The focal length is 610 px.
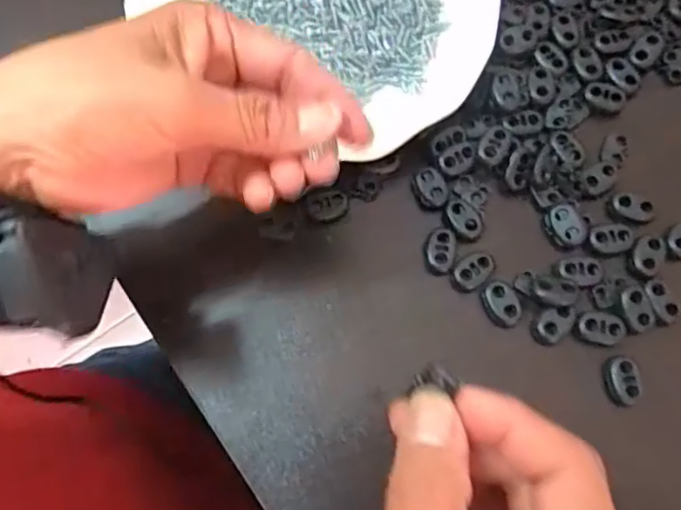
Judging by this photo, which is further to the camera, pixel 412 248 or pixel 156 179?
pixel 412 248

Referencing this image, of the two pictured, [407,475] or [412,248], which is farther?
[412,248]

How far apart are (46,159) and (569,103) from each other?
0.797 feet

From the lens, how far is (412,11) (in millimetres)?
310

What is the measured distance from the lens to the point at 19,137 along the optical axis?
0.612 ft

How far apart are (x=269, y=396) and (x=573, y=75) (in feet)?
0.72

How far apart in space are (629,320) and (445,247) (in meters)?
0.09

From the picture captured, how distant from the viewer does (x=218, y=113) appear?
7.76 inches

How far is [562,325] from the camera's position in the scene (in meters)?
0.27

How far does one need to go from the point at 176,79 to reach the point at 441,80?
0.15 m

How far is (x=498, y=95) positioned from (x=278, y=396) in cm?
18.0

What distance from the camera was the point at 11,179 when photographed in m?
0.20

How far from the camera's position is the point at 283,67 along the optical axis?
0.726 feet

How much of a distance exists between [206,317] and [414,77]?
15.6 centimetres

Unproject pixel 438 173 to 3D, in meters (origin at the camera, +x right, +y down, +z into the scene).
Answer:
(0.048, -0.040, 0.295)

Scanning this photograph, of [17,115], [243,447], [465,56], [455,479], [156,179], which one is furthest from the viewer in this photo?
[465,56]

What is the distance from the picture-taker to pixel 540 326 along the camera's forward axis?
0.901ft

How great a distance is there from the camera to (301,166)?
8.43 inches

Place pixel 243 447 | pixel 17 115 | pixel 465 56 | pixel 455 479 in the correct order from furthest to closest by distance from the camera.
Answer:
1. pixel 465 56
2. pixel 243 447
3. pixel 17 115
4. pixel 455 479

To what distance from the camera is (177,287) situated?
28.6cm

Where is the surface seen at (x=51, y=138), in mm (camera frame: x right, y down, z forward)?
(-89, -36, 187)

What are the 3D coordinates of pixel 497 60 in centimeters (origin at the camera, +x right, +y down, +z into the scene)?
(8.1, -10.0, 31.2)

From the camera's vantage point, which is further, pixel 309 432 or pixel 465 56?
pixel 465 56
